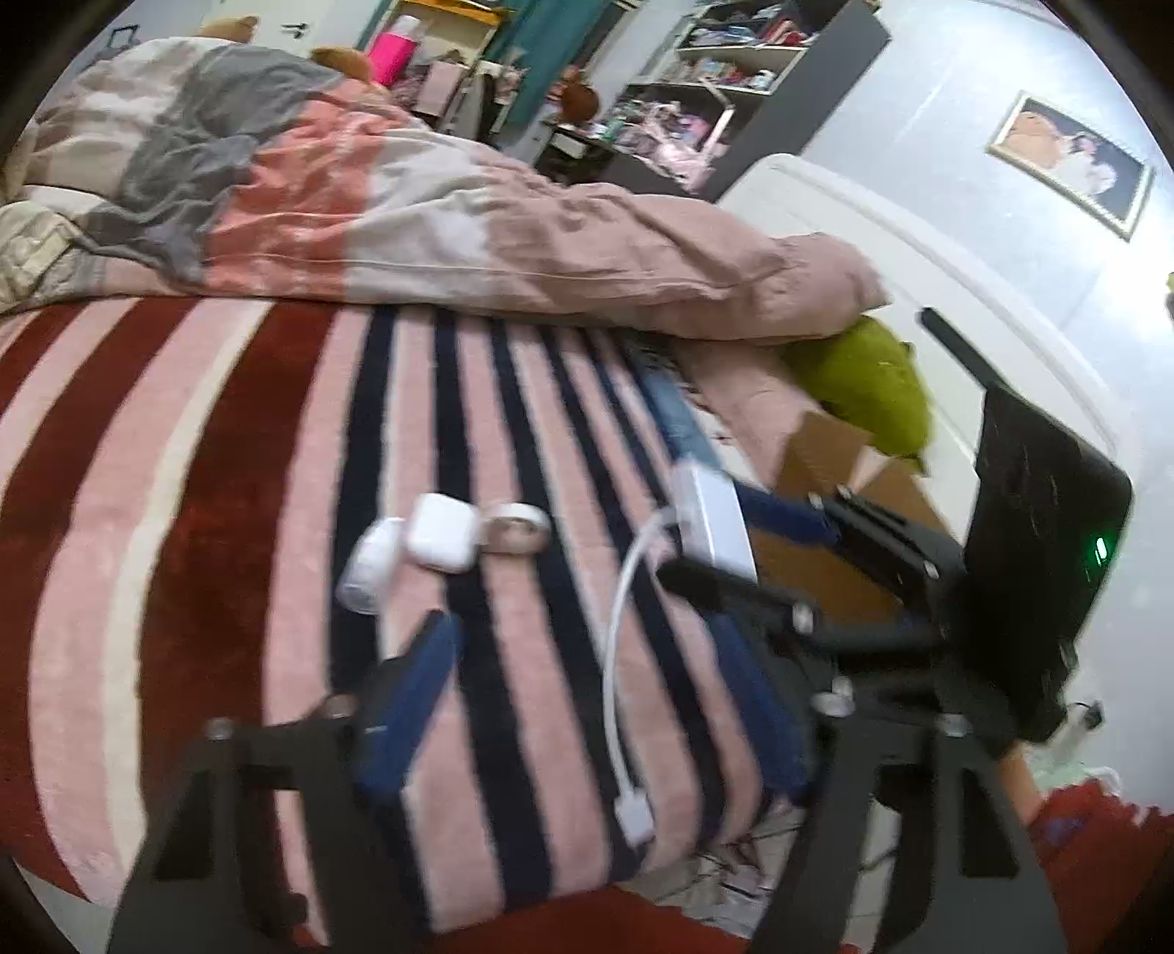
1. The tape roll at (511, 528) width, in inches? No need to be exact.
2 in.
2. Can you measure the white headboard at (784, 197) to the tape roll at (511, 528), in inches? No need to be exact.
55 in.
3. Identify the one closer to the camera: the striped blanket at (275, 409) or the green plush.
The striped blanket.
